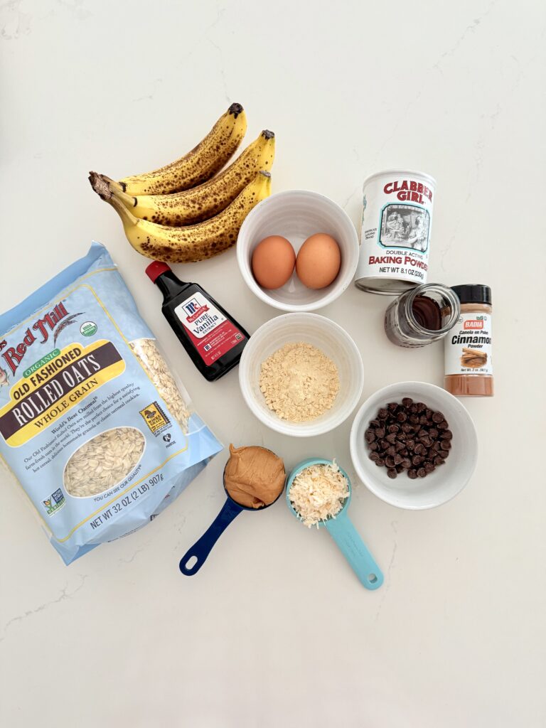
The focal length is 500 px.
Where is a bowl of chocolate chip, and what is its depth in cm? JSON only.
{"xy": [414, 446], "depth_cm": 48.7}
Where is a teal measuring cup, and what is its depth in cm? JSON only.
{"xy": [343, 532], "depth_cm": 51.0}
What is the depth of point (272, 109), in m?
0.534
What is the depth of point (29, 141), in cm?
53.9
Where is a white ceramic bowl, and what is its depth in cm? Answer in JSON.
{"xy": [323, 342], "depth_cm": 50.8}
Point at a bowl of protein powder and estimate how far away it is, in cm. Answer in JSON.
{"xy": [301, 375], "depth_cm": 49.4}
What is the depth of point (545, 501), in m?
0.533
